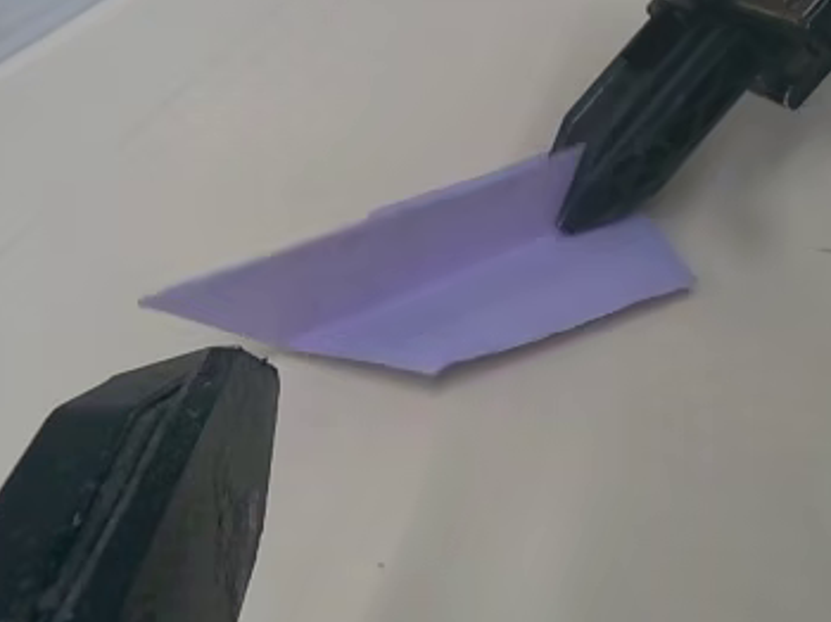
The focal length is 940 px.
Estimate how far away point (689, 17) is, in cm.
26.5
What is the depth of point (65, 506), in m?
0.063
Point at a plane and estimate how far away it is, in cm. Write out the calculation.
Pixel: (430, 283)
Edges: (389, 208), (444, 370)
Size in pixels = √((444 − 389)² + (370 − 208)²) = 171 px
True size ≈ 4.8 cm
Depth = focal length × true size ÷ size in pixels = 940 × 4.8 ÷ 171 = 26.4 cm
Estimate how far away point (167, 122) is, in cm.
38.3
